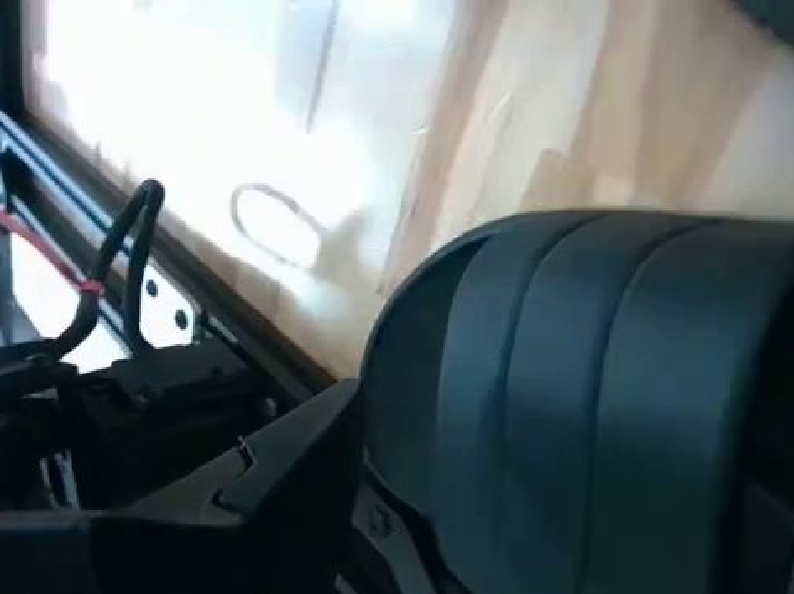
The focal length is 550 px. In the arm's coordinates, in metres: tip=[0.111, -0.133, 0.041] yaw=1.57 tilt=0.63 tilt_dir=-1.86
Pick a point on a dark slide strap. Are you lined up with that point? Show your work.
Dark slide strap: pixel (608, 386)
Spot straight below the gripper: (489, 401)
Gap right in the picture ≈ 0.025 m
Gap up in the picture ≈ 0.009 m
Picture right, in the arm's axes = (cos(yaw), sin(yaw)) = (cos(1.57), sin(1.57)) = (0.001, 1.000)
Picture up, in the arm's axes = (-sin(yaw), cos(yaw)) = (-1.000, 0.001)
Move = gap right × picture right + gap up × picture up = 0.025 × (0.001, 1.000) + 0.009 × (-1.000, 0.001) = (-0.009, 0.025) m
New position = tip + move = (0.111, -0.133) + (-0.009, 0.025) = (0.102, -0.108) m
Length of the move = √((-0.009)² + 0.025²) = 0.027 m
Lined up (within 0.02 m)? 0.027 ≥ 0.02, so no
